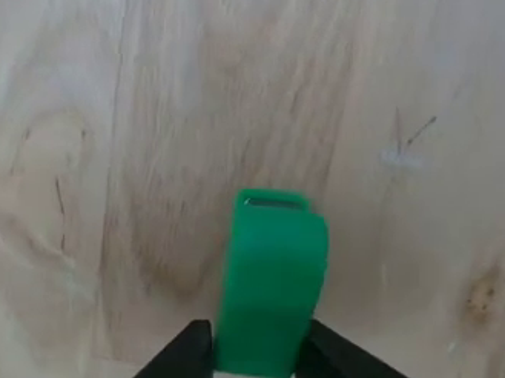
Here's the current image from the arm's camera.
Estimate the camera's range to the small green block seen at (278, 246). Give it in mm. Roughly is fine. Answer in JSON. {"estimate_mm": 90}
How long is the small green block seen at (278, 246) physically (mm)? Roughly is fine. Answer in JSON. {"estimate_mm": 39}
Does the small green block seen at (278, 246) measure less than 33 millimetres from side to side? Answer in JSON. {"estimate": true}
